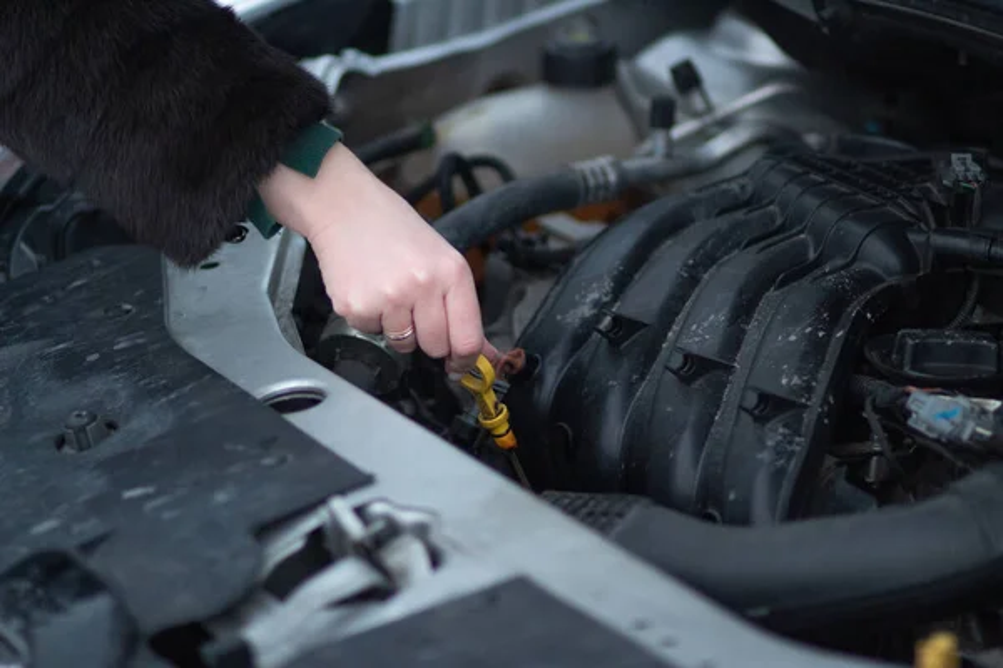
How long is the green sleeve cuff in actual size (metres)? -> 0.09 m.
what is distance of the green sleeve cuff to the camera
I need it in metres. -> 1.19 m.
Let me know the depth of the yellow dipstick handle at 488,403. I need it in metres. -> 1.28 m.
